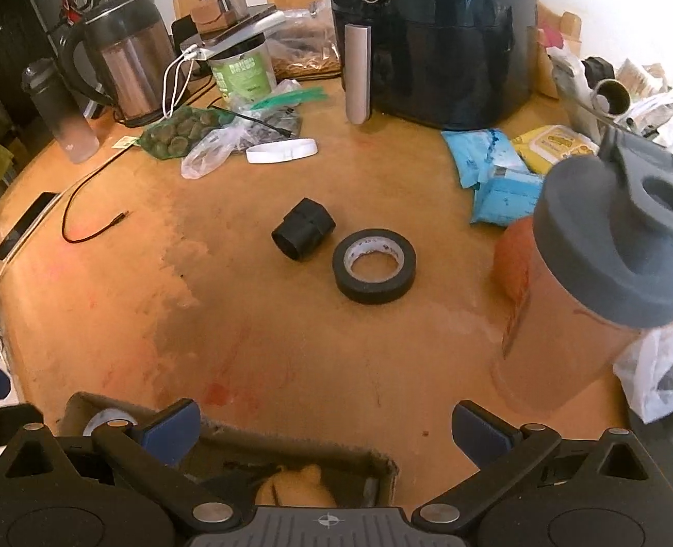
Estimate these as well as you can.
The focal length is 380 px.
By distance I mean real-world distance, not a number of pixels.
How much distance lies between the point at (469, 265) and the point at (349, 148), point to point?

approx. 0.225 m

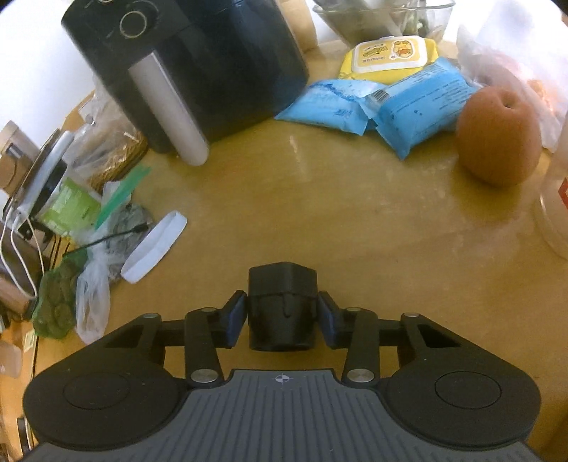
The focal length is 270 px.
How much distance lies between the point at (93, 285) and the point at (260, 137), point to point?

approx. 0.258 m

